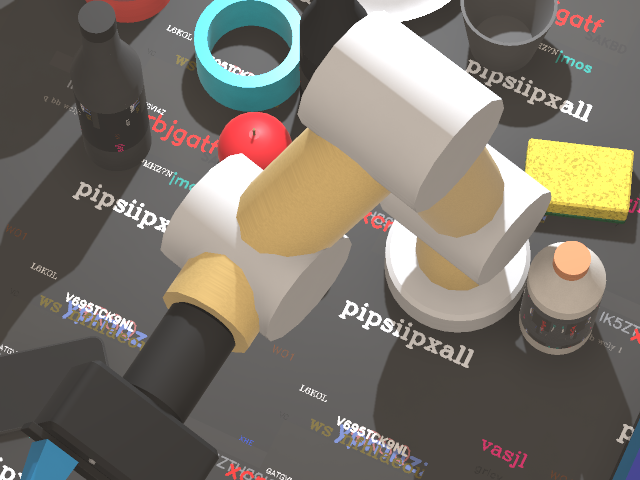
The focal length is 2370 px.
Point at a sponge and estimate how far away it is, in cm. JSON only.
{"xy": [582, 179], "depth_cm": 206.9}
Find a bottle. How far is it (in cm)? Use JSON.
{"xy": [562, 297], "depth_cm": 193.8}
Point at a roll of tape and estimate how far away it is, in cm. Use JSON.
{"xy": [242, 86], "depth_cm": 208.1}
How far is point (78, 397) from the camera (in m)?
1.640
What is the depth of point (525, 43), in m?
2.066
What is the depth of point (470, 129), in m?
1.575
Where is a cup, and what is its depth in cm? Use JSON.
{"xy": [506, 30], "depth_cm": 215.3}
